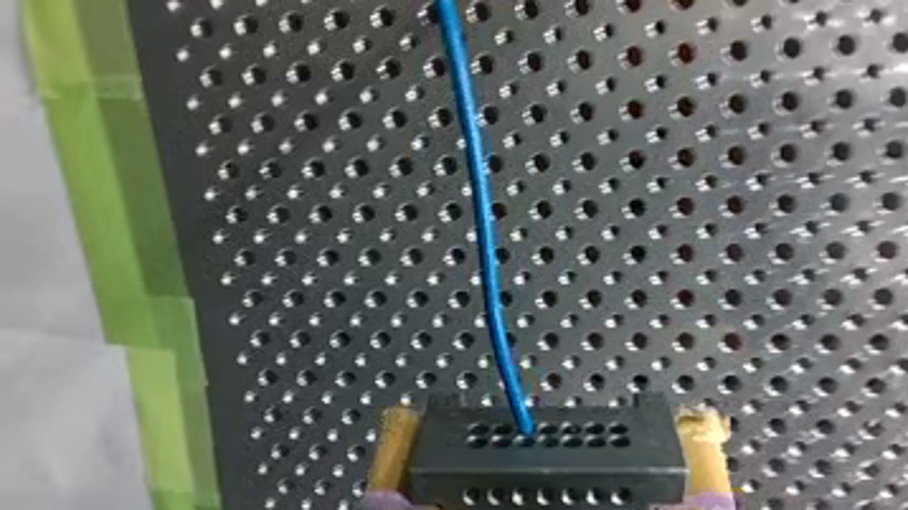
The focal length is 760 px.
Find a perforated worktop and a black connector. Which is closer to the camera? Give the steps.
Perforated worktop: at (823, 255), depth ≈ 31.7 cm
Black connector: at (546, 478), depth ≈ 11.6 cm
Comparison: 11.6 < 31.7
Answer: black connector
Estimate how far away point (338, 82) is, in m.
0.32
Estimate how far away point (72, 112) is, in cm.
34.6
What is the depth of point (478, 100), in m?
0.32
